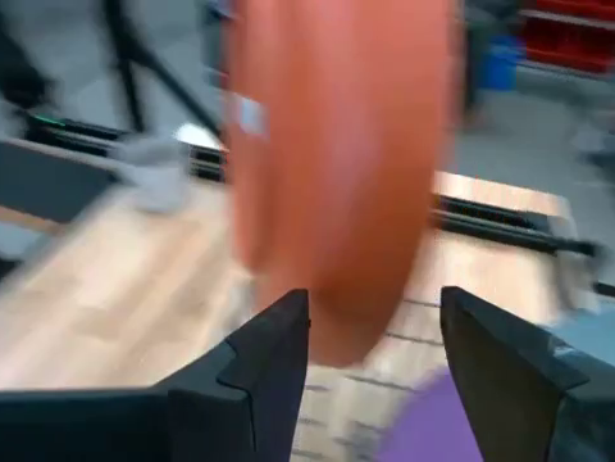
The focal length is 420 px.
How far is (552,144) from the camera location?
2770 millimetres

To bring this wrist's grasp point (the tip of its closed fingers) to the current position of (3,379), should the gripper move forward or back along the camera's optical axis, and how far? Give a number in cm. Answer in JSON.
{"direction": "forward", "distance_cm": 36.0}

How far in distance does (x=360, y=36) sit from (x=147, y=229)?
2.080 ft

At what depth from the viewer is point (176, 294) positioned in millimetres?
571

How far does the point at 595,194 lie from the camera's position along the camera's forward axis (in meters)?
2.319

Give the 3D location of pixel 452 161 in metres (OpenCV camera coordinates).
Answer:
(0.895, -0.429, 2.489)

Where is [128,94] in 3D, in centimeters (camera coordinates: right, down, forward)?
(-30.5, -23.3, 72.5)

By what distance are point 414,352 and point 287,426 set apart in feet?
1.535

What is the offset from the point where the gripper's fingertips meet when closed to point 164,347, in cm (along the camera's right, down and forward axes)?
(-18.9, 12.1, 40.0)

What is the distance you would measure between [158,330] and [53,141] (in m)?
0.546

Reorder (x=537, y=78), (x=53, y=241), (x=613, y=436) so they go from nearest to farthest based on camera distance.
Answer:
(x=613, y=436), (x=53, y=241), (x=537, y=78)

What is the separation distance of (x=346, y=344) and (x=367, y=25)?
0.092m

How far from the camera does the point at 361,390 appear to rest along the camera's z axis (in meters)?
0.476

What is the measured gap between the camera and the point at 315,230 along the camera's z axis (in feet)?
0.388

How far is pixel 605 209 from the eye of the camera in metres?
2.200

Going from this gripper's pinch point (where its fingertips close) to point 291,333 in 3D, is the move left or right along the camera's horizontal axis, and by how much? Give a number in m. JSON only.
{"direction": "left", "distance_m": 0.021}

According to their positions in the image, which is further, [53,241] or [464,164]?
[464,164]

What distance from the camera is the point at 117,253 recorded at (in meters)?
0.625

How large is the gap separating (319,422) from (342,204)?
0.399 meters

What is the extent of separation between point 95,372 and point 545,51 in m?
3.655

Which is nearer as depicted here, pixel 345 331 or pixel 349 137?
pixel 349 137

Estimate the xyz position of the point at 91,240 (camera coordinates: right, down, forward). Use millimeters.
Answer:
(-325, 15, 643)

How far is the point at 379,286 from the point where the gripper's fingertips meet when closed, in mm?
11

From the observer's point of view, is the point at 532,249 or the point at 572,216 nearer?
the point at 532,249

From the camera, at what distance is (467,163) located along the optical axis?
249.7 cm

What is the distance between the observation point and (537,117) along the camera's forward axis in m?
3.091

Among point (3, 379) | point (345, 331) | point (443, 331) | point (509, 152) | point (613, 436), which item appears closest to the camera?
point (613, 436)
